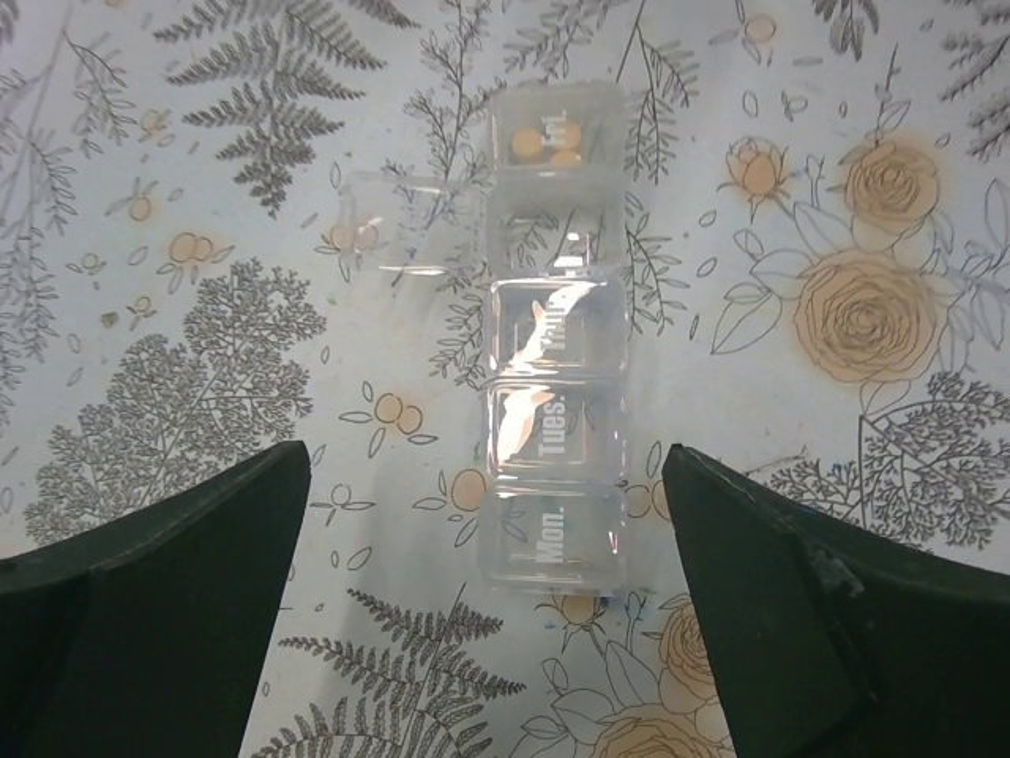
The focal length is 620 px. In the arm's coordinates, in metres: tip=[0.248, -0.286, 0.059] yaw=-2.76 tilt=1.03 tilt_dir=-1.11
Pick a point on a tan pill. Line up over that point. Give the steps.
Tan pill: at (527, 141)
Going straight down, the gripper lands at: (506, 463)
Gap right in the picture ≈ 0.007 m
Gap up in the picture ≈ 0.104 m
Picture right, in the arm's axes = (cos(yaw), sin(yaw)) = (cos(-2.76), sin(-2.76)) = (-0.928, -0.372)
Picture up, in the arm's axes = (-sin(yaw), cos(yaw)) = (0.372, -0.928)
Move = gap right * picture right + gap up * picture up = 0.007 * (-0.928, -0.372) + 0.104 * (0.372, -0.928) = (0.032, -0.099) m
Target = tip + move = (0.248, -0.286) + (0.032, -0.099) = (0.280, -0.385) m
Distance to move = sqrt(0.032^2 + (-0.099)^2) = 0.104 m
Lined up before moving (within 0.02 m)? 0.104 >= 0.02, so no
